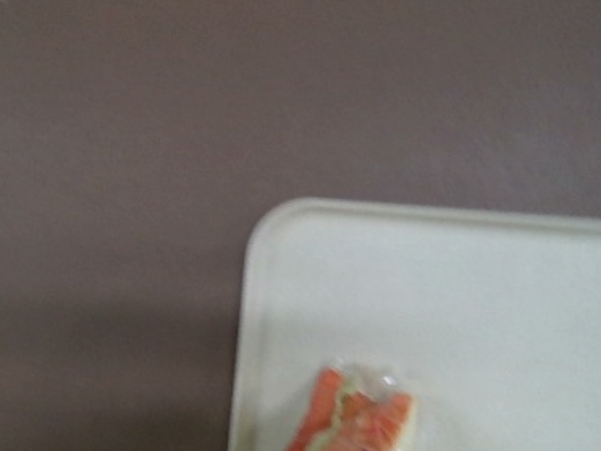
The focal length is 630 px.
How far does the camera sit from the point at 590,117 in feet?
1.091

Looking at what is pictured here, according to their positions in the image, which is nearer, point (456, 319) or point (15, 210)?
point (456, 319)

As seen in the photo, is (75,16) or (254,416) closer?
(254,416)

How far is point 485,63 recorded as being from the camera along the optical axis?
33.9 cm

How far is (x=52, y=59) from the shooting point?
0.363 metres

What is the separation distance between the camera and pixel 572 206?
0.331 meters

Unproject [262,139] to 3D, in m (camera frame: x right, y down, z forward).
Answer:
(-0.022, -0.047, 0.349)

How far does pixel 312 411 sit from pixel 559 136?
0.185 m

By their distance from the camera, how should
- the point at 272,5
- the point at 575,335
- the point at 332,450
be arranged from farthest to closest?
the point at 272,5, the point at 575,335, the point at 332,450

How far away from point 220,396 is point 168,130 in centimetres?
15.4

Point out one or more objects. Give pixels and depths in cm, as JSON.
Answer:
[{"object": "cream tray", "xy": [545, 359], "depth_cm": 32.7}]

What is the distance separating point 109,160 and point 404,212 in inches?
6.65

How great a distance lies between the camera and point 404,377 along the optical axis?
13.11 inches

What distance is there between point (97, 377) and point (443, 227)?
212 mm

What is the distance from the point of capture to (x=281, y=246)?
13.40 inches

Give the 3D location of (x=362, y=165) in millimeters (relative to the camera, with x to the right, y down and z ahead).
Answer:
(32, -31, 342)

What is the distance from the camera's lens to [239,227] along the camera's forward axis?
1.141 ft

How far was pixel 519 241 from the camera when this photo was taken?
1.084 ft
